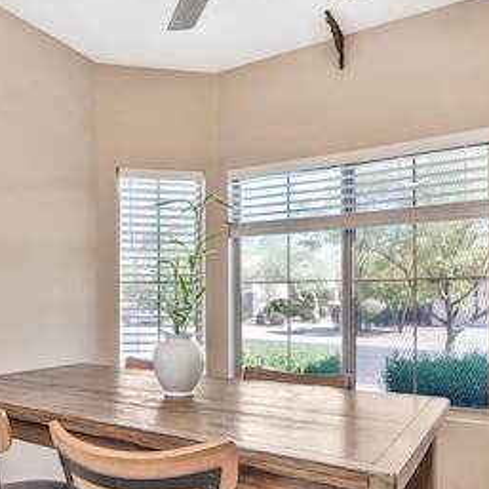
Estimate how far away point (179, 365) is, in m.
1.77
